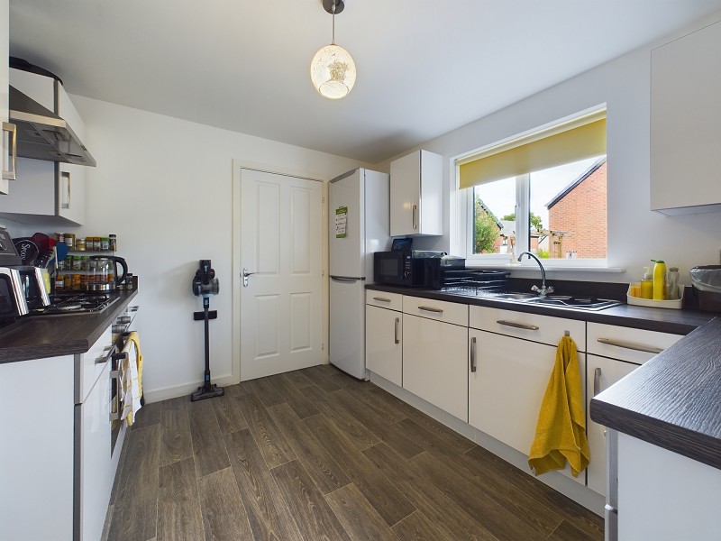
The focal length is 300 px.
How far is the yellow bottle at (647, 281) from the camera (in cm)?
155.9
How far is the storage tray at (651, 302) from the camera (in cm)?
149.9
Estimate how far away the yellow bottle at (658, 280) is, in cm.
150.3
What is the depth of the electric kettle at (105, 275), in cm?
188.1
